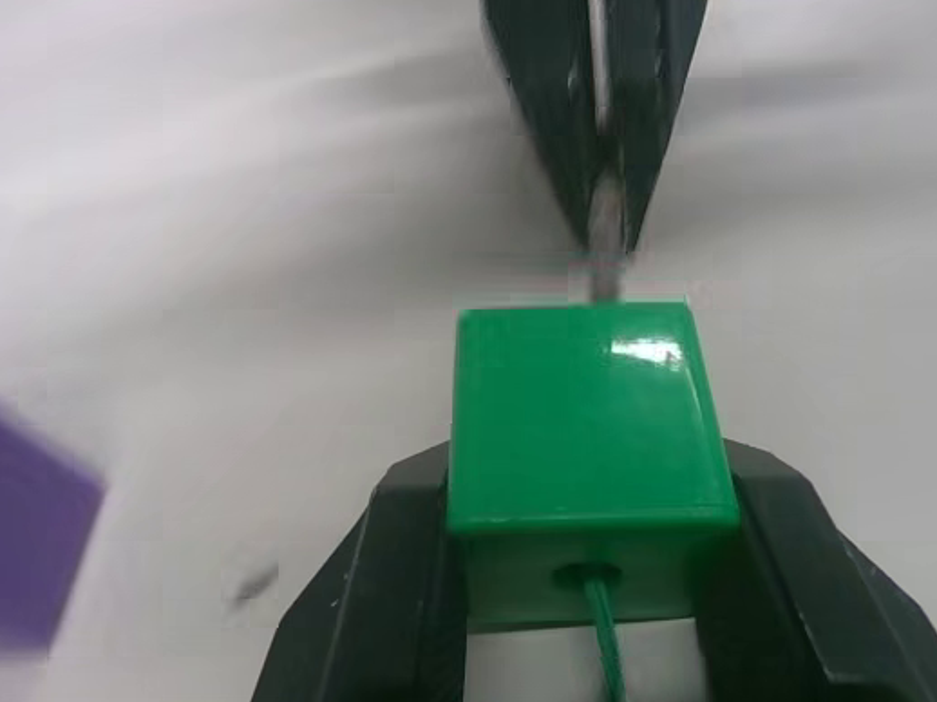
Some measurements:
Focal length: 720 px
Tap the purple block at pixel (13, 505) on its left side, camera view. Does the purple block at pixel (13, 505) end up farther or closer, relative to the green block at pixel (588, 460)?
A: closer
B: farther
-> A
If you cropped inward from the left edge of this photo, which would be cut off first, the green block at pixel (588, 460) or the purple block at pixel (13, 505)?
A: the purple block
B: the green block
-> A
